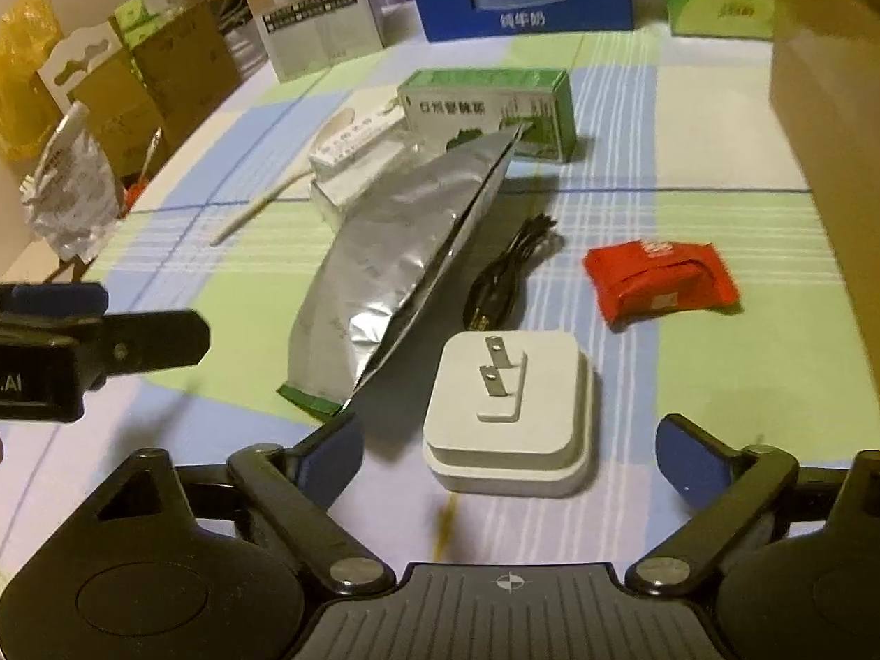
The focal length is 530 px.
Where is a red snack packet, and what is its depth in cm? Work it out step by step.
Pixel: (636, 276)
Edge pixels: (655, 240), (666, 311)
Span in pixels = √((666 − 655)² + (311 − 240)²) = 72 px
True span ≈ 3.5 cm
Distance from the camera = focal length × true span / span in pixels = 530 × 3.5 / 72 = 25.8 cm
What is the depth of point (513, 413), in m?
0.187
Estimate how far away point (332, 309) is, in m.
0.220
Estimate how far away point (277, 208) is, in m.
0.371
